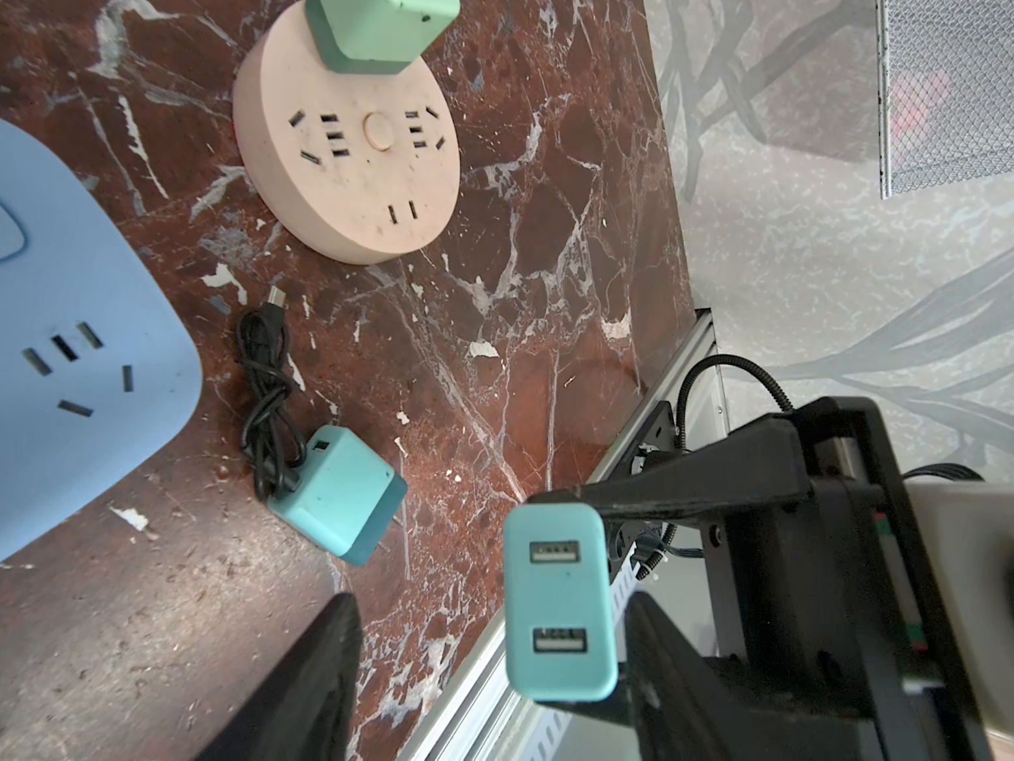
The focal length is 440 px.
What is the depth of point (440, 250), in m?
0.265
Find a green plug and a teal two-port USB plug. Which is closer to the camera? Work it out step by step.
Green plug: pixel (378, 21), depth ≈ 15.8 cm
Teal two-port USB plug: pixel (555, 601), depth ≈ 10.6 cm
Compare the depths: 10.6 < 15.8
Closer to the camera: teal two-port USB plug
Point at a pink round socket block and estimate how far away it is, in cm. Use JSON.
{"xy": [345, 151], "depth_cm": 18.7}
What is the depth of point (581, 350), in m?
0.381
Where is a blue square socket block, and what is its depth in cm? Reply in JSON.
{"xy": [4, 315], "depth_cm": 11.3}
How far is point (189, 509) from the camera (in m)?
0.169
